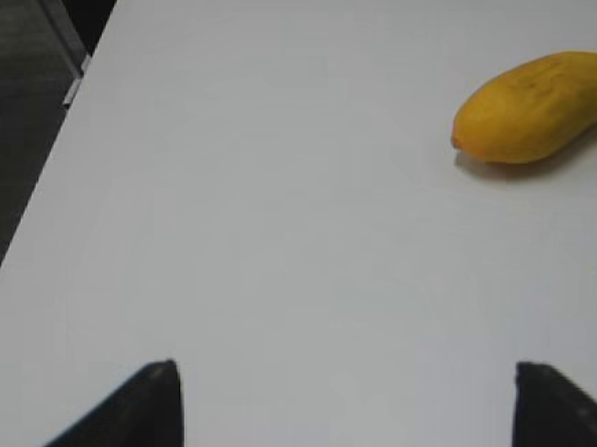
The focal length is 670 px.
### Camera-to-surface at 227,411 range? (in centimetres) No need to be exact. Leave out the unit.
36

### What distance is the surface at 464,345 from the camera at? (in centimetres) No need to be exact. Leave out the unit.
37

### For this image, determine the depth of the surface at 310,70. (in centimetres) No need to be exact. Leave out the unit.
54

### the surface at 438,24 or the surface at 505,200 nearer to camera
surface at 505,200

